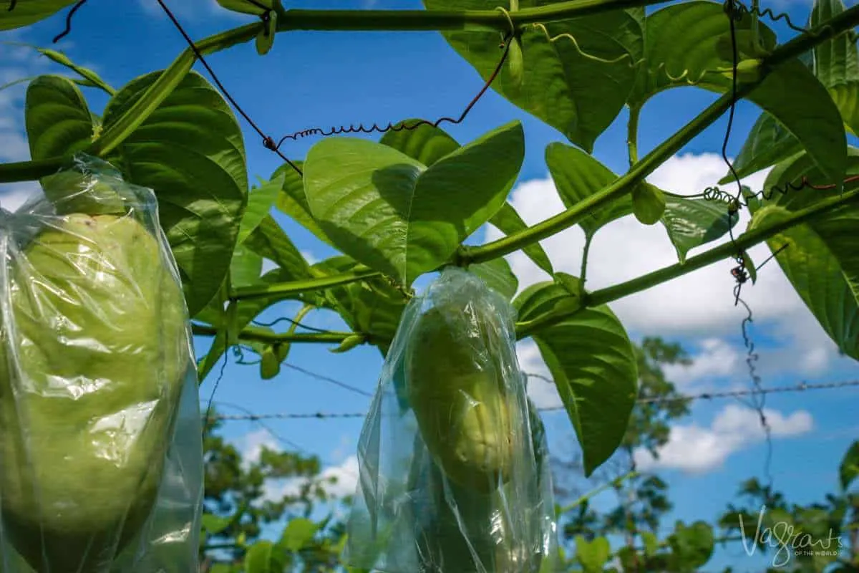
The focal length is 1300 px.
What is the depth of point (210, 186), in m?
0.884
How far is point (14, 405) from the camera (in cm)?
69.7
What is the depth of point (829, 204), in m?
1.071
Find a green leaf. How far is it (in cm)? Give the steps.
Location: (188, 175)
Edges: (157, 72), (215, 292)
Span in the image = √((215 − 157)² + (292 − 72)²) = 228 px
Actual span ≈ 15.5 cm
Distance from the camera = focal length × actual span ÷ span in the image = 1300 × 15.5 ÷ 228 = 88.4 cm
